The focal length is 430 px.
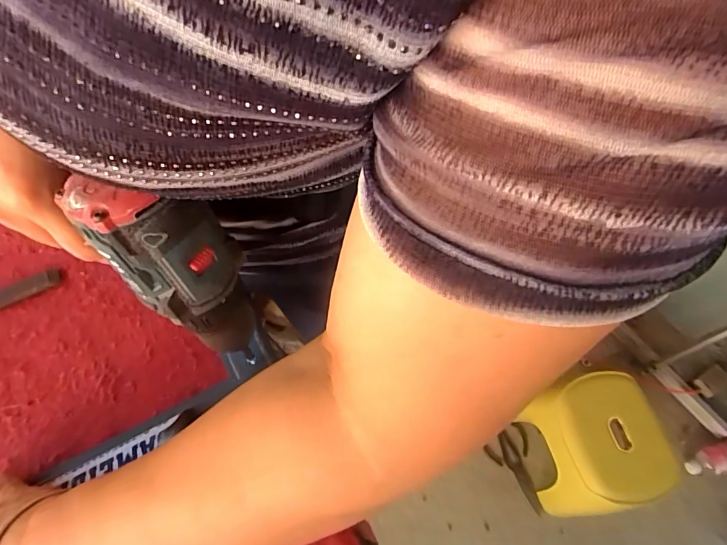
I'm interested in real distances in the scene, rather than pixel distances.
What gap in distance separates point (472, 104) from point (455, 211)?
0.083 ft

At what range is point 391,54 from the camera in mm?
95

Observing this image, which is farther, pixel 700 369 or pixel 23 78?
pixel 700 369

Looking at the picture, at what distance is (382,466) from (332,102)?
118 mm

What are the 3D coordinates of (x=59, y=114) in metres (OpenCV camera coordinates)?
(-0.086, -0.045, 0.122)

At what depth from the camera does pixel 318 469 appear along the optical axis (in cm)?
15.5

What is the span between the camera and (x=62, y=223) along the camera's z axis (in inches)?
8.57

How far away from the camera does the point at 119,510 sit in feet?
0.68

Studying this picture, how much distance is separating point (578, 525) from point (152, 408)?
1.09 metres

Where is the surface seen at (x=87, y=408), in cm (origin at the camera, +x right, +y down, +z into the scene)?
(-22.0, 10.8, 34.4)

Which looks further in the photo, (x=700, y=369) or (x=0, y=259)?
(x=700, y=369)

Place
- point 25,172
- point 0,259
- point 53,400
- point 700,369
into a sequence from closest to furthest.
point 25,172 < point 53,400 < point 0,259 < point 700,369

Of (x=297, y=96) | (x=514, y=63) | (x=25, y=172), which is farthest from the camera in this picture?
(x=25, y=172)

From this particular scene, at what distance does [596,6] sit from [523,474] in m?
1.21

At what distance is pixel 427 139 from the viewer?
0.11 meters

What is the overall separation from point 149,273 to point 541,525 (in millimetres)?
1161

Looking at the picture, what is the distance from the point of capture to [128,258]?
20.1cm

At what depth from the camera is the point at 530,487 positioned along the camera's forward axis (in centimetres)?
107.5

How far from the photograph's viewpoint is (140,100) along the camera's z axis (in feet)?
0.37

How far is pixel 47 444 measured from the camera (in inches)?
13.10

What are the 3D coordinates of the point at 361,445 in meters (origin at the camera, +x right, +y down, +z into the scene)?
(-0.001, 0.060, 0.150)

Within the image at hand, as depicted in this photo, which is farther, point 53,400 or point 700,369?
point 700,369

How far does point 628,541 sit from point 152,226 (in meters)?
1.31
